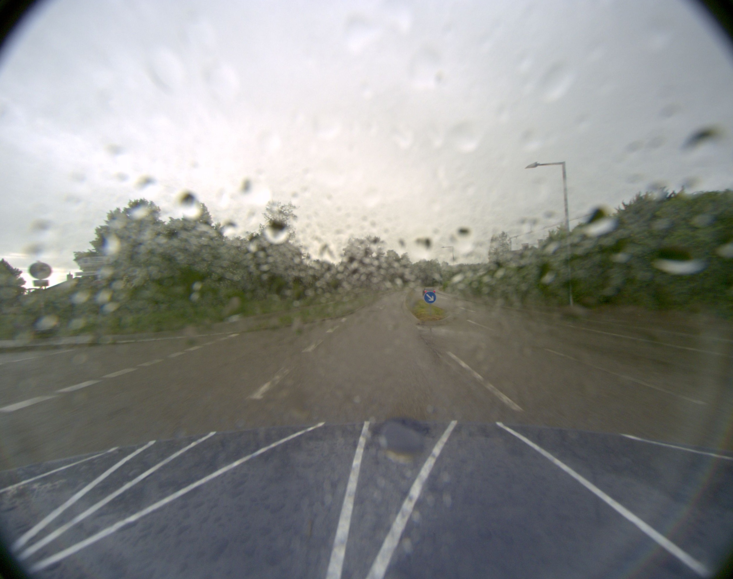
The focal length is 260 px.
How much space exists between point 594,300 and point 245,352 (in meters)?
15.6

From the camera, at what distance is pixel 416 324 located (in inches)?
457

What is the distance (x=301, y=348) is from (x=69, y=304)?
13336mm

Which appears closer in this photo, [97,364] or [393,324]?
[97,364]

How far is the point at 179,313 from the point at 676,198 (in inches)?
961

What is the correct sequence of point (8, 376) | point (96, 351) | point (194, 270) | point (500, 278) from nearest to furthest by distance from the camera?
point (8, 376) → point (96, 351) → point (194, 270) → point (500, 278)

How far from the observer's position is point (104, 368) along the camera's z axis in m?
5.85

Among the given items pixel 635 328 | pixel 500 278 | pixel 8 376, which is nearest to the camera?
pixel 8 376

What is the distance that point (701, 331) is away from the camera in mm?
7940

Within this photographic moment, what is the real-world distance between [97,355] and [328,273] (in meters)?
56.1

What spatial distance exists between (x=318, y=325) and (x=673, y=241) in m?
14.2

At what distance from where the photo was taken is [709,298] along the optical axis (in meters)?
8.16

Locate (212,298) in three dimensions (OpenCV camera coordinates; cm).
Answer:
(-970, 42, 1605)

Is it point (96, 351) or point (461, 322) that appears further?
point (461, 322)

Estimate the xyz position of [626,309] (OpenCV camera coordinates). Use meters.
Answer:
(11.32, 0.77, 11.27)

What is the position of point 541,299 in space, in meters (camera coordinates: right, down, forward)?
(11.82, 0.48, 17.52)

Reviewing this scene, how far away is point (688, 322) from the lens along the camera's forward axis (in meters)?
8.69

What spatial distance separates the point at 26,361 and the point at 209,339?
13.2ft

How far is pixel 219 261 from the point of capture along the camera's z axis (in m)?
21.4

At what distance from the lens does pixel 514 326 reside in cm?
1063

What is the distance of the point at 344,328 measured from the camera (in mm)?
11151

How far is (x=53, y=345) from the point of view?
25.9 feet
